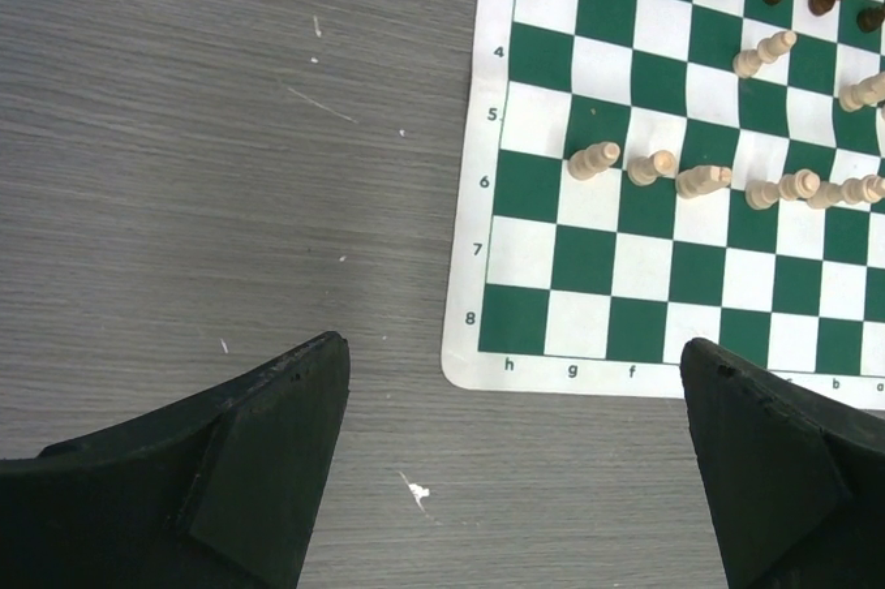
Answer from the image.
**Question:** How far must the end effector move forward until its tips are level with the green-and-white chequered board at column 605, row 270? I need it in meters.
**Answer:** about 0.129m

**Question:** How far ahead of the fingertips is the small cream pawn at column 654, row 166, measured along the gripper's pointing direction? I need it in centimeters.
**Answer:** about 15.7cm

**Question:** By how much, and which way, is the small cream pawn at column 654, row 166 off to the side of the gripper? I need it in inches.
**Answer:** 2.9in to the right

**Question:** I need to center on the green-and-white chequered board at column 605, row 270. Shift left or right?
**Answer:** right

